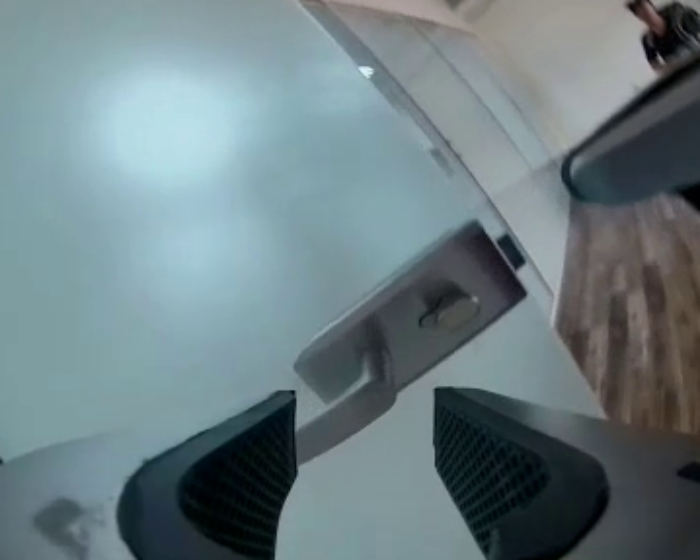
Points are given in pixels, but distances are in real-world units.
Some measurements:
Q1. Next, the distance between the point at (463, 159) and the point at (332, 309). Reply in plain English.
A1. A straight line from the point at (463, 159) to the point at (332, 309) would be 1.6 m long.

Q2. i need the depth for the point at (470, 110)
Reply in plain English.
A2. The photo places the point at (470, 110) at a depth of 1.9 m.

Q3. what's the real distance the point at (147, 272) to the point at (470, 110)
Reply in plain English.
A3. The distance separating the point at (147, 272) and the point at (470, 110) is roughly 2.3 m.

